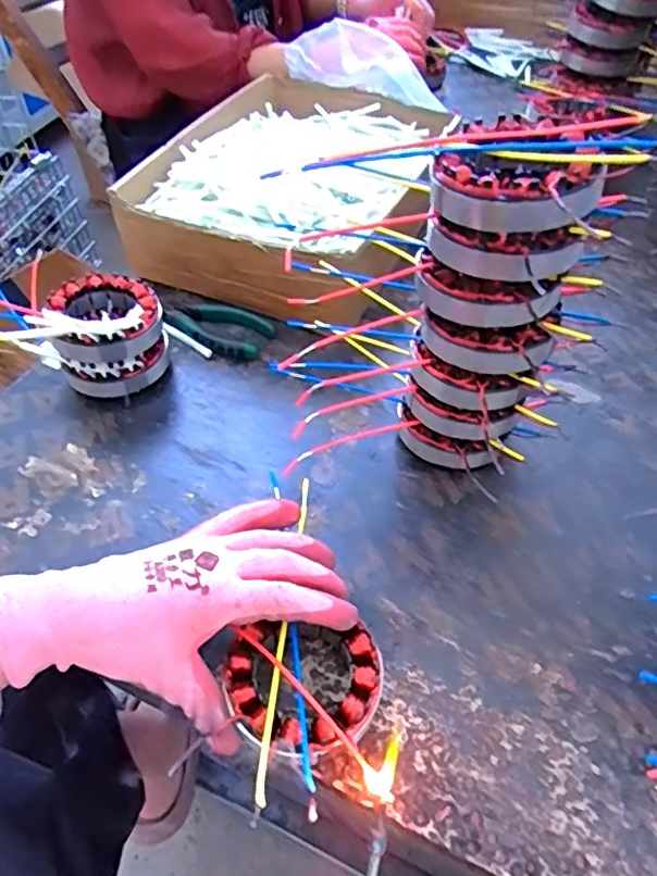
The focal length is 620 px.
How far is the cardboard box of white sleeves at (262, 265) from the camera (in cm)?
64.1
